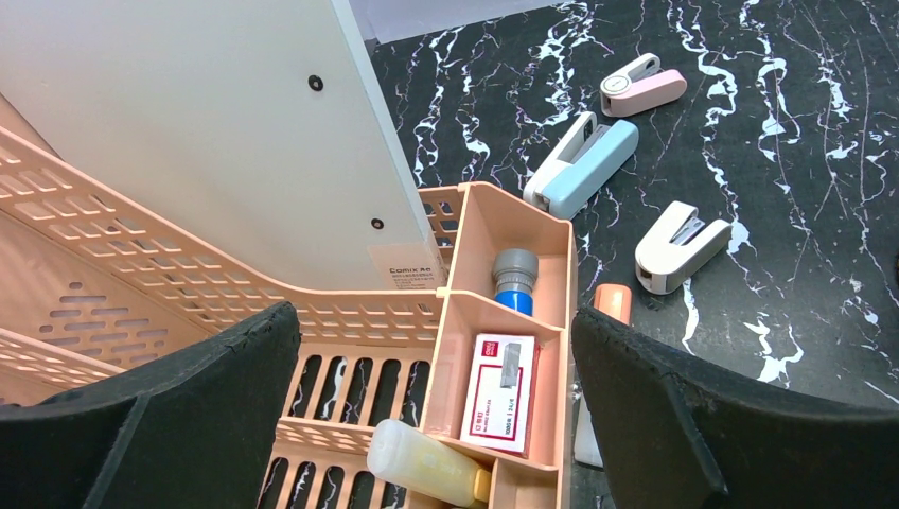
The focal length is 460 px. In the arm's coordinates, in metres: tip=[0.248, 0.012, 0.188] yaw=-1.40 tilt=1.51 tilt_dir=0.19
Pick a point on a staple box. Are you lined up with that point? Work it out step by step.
Staple box: pixel (503, 387)
Where the gripper would land if it went straight down: (514, 426)
Offset right in the image ≈ -0.004 m
Offset up in the image ≈ 0.023 m
Image right, in the arm's axes = (cos(yaw), sin(yaw)) = (cos(-1.40), sin(-1.40)) = (0.170, -0.985)
Image up, in the arm's axes = (-sin(yaw), cos(yaw)) = (0.985, 0.170)
Move = offset right × image right + offset up × image up = -0.004 × (0.170, -0.985) + 0.023 × (0.985, 0.170) = (0.022, 0.008) m
New position = tip + move = (0.248, 0.012) + (0.022, 0.008) = (0.270, 0.020) m
Distance to move = √(0.022² + 0.008²) = 0.023 m
Lined up (within 0.02 m)? 0.023 ≥ 0.02, so no
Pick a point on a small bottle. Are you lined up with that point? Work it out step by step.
Small bottle: pixel (424, 461)
Where the gripper would land if it went straight down: (514, 426)
Offset right in the image ≈ -0.028 m
Offset up in the image ≈ -0.029 m
Image right, in the arm's axes = (cos(yaw), sin(yaw)) = (cos(-1.40), sin(-1.40)) = (0.170, -0.985)
Image up, in the arm's axes = (-sin(yaw), cos(yaw)) = (0.985, 0.170)
Move = offset right × image right + offset up × image up = -0.028 × (0.170, -0.985) + (-0.029) × (0.985, 0.170) = (-0.033, 0.023) m
New position = tip + move = (0.248, 0.012) + (-0.033, 0.023) = (0.215, 0.035) m
Distance to move = √((-0.033)² + 0.023²) = 0.040 m
Lined up (within 0.02 m)? 0.040 ≥ 0.02, so no
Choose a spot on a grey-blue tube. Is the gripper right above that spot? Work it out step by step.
Grey-blue tube: pixel (514, 278)
Where the gripper would land if it went straight down: (514, 426)
Offset right in the image ≈ 0.007 m
Offset up in the image ≈ 0.105 m
Image right, in the arm's axes = (cos(yaw), sin(yaw)) = (cos(-1.40), sin(-1.40)) = (0.170, -0.985)
Image up, in the arm's axes = (-sin(yaw), cos(yaw)) = (0.985, 0.170)
Move = offset right × image right + offset up × image up = 0.007 × (0.170, -0.985) + 0.105 × (0.985, 0.170) = (0.105, 0.011) m
New position = tip + move = (0.248, 0.012) + (0.105, 0.011) = (0.353, 0.023) m
Distance to move = √(0.105² + 0.011²) = 0.106 m
Lined up (within 0.02 m)? 0.106 ≥ 0.02, so no
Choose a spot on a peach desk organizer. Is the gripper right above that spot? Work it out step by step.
Peach desk organizer: pixel (468, 319)
Where the gripper would land if it went straight down: (514, 426)
Offset right in the image ≈ -0.020 m
Offset up in the image ≈ 0.062 m
Image right, in the arm's axes = (cos(yaw), sin(yaw)) = (cos(-1.40), sin(-1.40)) = (0.170, -0.985)
Image up, in the arm's axes = (-sin(yaw), cos(yaw)) = (0.985, 0.170)
Move = offset right × image right + offset up × image up = -0.020 × (0.170, -0.985) + 0.062 × (0.985, 0.170) = (0.058, 0.030) m
New position = tip + move = (0.248, 0.012) + (0.058, 0.030) = (0.306, 0.042) m
Distance to move = √(0.058² + 0.030²) = 0.065 m
Lined up (within 0.02 m)? 0.065 ≥ 0.02, so no
